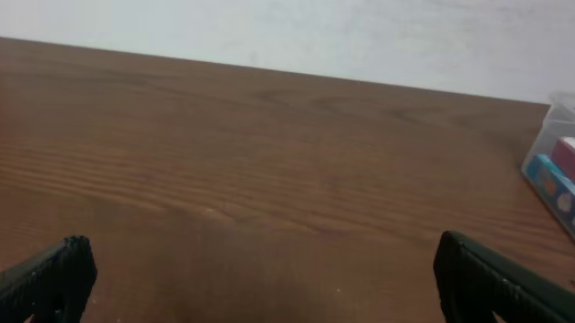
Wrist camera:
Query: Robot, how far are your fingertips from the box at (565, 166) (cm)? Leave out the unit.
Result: 42.6
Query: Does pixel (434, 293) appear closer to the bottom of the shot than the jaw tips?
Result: yes
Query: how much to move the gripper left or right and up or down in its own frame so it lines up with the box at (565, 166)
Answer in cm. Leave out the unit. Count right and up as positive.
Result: (32.3, -13.0)
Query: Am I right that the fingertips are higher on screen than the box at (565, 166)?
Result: no
